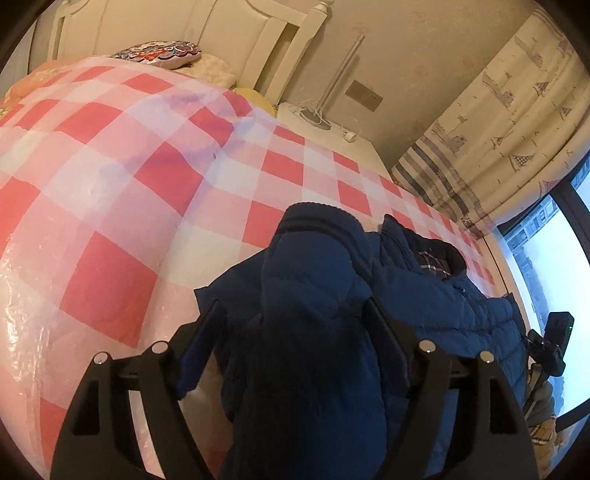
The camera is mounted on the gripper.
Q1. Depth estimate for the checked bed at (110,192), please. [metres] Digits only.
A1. 0.118

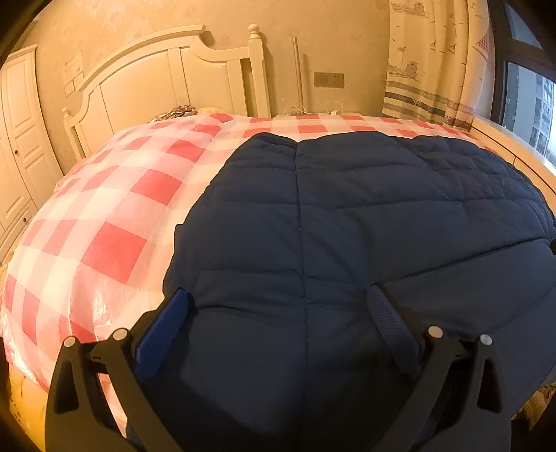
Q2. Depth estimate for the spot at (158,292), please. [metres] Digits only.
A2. 0.148

